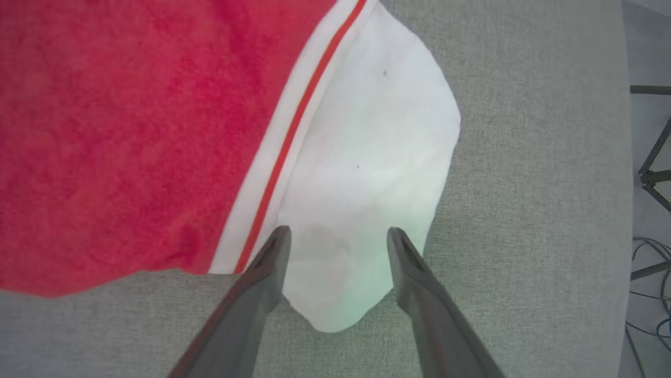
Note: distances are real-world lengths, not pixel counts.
The point at x=171, y=133 and the point at x=194, y=44: distance?
4.5 centimeters
The point at x=462, y=130 and the point at x=609, y=214: distance?
12.5 centimeters
The point at x=378, y=197 and the point at x=449, y=268: distance?
6.1 centimeters
Guess how far the point at x=449, y=268 is from the lens.
14.6 centimeters
Quick one: how much further out is the point at x=462, y=130 than the point at x=194, y=44?
2.7 centimeters
